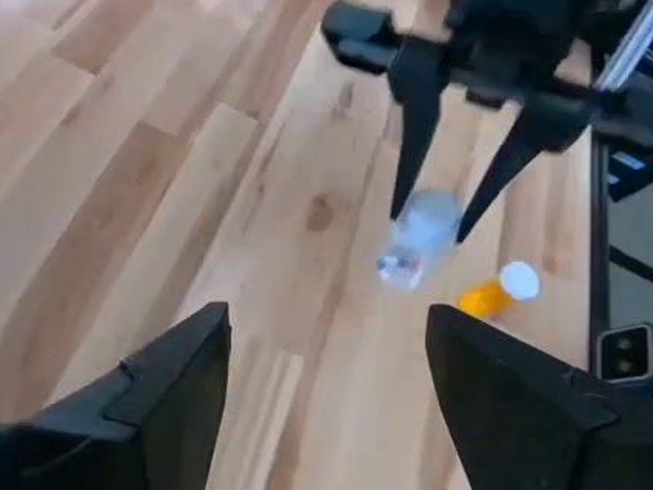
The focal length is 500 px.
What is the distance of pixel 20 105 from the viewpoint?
33.2 cm

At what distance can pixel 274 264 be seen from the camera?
355 mm

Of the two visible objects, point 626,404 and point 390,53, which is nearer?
point 626,404

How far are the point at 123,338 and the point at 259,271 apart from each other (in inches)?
3.93

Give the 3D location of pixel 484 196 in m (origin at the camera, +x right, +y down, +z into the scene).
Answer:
(0.085, -0.026, 0.277)

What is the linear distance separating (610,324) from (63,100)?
19.00 inches

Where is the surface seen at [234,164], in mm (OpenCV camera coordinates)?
(-71, -62, 377)

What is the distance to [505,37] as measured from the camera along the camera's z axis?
25.9 cm

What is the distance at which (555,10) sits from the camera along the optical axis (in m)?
0.25

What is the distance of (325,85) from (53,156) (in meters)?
0.24

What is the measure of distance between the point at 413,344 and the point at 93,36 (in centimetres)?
34.2

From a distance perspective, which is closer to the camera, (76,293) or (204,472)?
(204,472)

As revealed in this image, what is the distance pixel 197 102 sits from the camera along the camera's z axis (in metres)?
0.39

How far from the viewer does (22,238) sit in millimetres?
297

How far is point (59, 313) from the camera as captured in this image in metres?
0.29

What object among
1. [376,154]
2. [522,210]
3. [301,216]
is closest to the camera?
[301,216]

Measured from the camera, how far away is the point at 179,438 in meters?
0.07
